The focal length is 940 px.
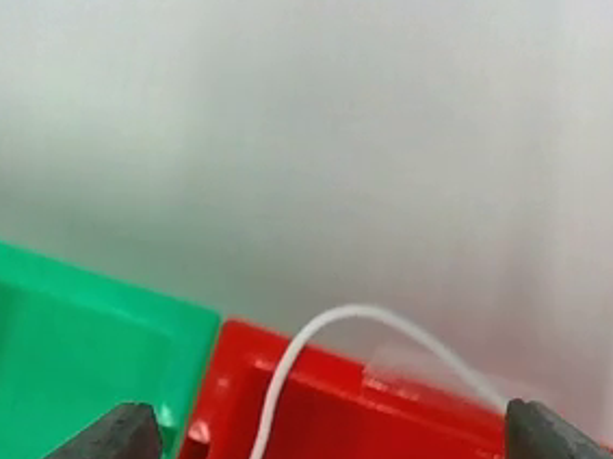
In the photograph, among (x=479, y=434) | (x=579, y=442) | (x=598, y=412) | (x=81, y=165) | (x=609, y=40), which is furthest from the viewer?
(x=81, y=165)

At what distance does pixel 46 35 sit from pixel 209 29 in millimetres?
60

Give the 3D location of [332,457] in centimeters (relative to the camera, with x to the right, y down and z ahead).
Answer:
(0.9, 7.4, 29.9)

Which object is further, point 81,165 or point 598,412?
point 81,165

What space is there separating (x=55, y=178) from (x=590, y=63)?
18.8 centimetres

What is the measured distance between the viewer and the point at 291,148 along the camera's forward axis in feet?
1.063

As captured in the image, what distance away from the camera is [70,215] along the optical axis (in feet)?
1.091

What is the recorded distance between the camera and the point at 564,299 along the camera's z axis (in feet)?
0.981

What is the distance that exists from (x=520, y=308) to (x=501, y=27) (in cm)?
9.5

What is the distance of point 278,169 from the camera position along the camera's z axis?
1.061 feet

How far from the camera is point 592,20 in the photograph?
31.5 centimetres

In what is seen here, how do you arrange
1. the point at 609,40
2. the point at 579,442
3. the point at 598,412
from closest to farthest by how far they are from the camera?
1. the point at 579,442
2. the point at 598,412
3. the point at 609,40

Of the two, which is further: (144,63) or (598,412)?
(144,63)

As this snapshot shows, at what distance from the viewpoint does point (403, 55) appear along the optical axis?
0.323 metres

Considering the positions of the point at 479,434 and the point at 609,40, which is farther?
the point at 609,40

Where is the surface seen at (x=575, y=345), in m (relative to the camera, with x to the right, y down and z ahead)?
(0.087, 0.037, 0.296)

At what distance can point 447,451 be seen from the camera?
294mm

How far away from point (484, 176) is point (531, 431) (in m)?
0.190

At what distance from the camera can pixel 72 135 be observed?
1.110 feet

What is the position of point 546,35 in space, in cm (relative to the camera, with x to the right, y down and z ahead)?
(8.1, -6.4, 31.7)

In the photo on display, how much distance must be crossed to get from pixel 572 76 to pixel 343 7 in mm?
82

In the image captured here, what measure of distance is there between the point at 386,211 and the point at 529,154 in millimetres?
50

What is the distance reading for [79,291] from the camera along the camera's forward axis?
24.5 cm
